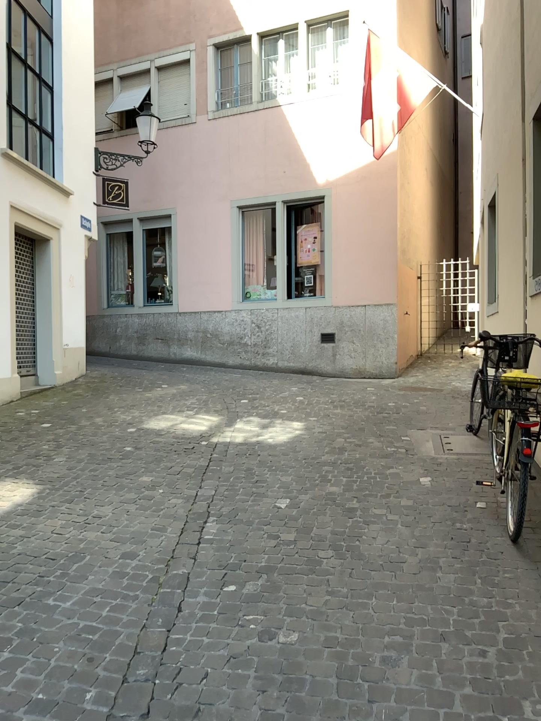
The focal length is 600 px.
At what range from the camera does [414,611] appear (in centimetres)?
265

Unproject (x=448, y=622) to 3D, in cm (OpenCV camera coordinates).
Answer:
(74, 112, 255)

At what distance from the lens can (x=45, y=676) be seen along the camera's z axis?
7.50 feet

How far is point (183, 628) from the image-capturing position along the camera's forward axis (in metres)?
2.60

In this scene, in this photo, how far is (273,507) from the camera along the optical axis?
159 inches

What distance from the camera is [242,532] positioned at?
11.9ft

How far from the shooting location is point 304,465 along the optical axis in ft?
16.3

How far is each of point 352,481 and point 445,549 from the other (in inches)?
49.8

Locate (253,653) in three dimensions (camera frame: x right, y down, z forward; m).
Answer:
(-0.07, 1.17, 2.39)

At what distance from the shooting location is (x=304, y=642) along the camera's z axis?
96.4 inches

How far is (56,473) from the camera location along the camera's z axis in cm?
472

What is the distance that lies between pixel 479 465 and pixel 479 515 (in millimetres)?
1087

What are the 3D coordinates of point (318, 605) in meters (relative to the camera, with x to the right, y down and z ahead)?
(0.21, 1.12, 2.73)

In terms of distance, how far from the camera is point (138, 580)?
3039 millimetres

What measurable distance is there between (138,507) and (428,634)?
222cm

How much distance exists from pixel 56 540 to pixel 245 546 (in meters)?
1.09
